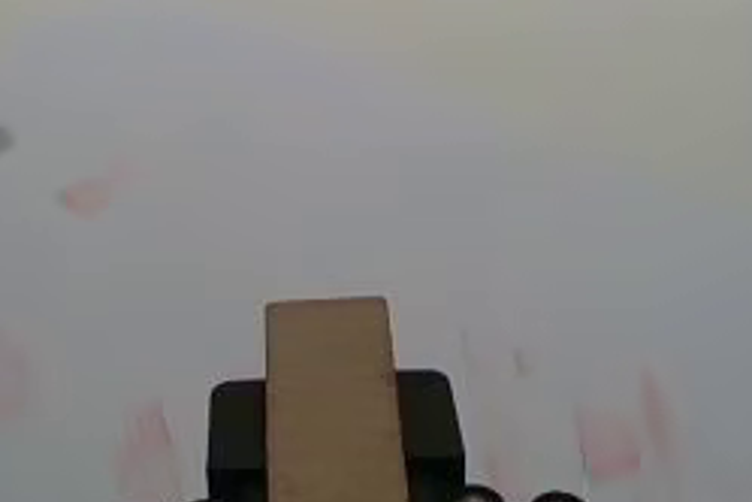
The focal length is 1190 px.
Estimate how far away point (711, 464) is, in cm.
24.1
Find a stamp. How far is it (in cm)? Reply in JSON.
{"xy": [333, 479], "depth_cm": 14.5}
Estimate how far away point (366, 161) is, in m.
0.315
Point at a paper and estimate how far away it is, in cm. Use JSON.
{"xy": [333, 140], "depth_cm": 32.2}
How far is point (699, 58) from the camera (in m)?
0.343
